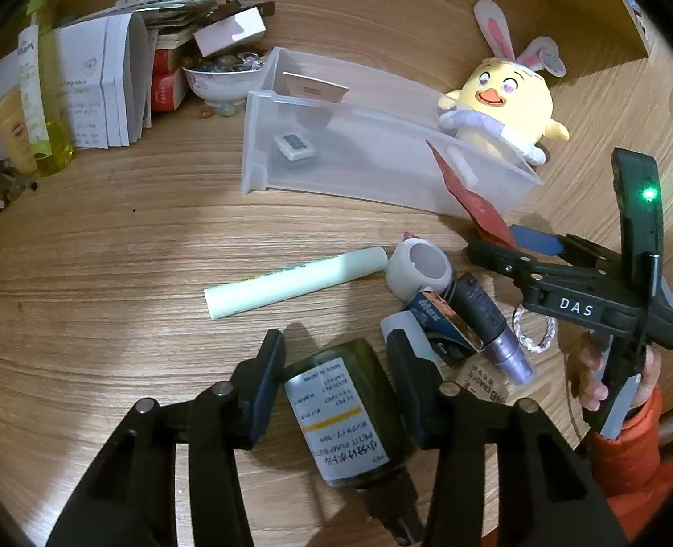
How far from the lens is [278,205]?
18.7cm

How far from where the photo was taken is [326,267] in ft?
0.492

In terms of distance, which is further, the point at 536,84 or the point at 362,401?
the point at 536,84

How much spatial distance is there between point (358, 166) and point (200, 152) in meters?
0.138

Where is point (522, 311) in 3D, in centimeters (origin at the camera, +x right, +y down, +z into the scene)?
(15.8, 3.3, 19.2)

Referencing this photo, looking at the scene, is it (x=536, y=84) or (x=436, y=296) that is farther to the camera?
(x=536, y=84)

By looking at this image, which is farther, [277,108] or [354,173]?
[354,173]

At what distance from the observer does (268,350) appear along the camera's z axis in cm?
10.0

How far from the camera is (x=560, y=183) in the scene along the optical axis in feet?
1.001

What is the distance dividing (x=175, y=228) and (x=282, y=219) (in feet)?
0.239

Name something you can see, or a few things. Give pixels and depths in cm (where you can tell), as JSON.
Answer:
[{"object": "dark green pump bottle", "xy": [346, 408], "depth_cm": 9.1}, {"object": "bin", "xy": [382, 185], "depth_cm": 20.1}, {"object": "red pouch", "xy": [471, 194]}, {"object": "purple tube", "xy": [493, 323], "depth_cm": 14.6}, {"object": "plush chick", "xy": [502, 100], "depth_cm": 26.4}, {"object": "pale green tube", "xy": [293, 278], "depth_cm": 14.1}]

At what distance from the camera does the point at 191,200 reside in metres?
0.169

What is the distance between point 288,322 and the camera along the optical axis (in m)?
0.141

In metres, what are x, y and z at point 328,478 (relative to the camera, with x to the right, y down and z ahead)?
(-0.003, 0.078, 0.082)

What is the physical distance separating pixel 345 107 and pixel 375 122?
2.2 cm

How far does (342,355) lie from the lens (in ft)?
0.338

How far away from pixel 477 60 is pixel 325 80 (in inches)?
11.51

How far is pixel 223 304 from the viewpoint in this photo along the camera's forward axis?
122mm
